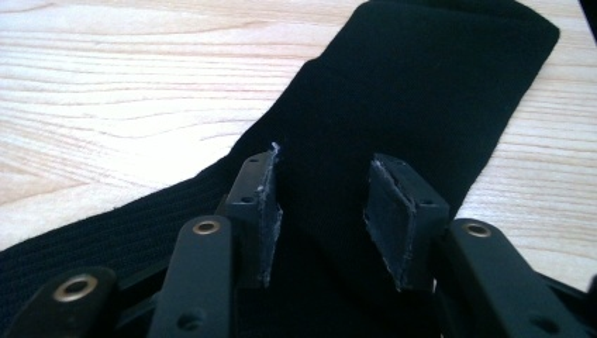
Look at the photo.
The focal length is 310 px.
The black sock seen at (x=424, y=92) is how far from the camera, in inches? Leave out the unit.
5.1
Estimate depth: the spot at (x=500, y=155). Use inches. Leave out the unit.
4.7
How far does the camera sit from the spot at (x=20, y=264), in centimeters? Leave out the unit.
9.6
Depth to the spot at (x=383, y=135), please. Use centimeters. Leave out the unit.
10.4
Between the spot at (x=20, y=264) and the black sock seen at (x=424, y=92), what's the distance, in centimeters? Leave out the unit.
15.8
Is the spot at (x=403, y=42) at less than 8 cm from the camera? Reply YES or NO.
NO
